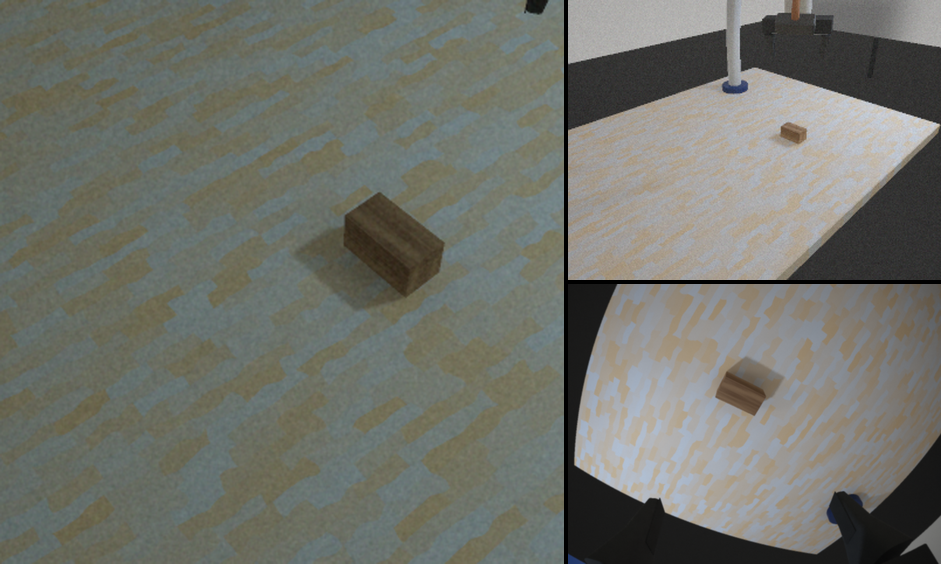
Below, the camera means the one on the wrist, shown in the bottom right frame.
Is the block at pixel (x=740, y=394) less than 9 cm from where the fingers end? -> No
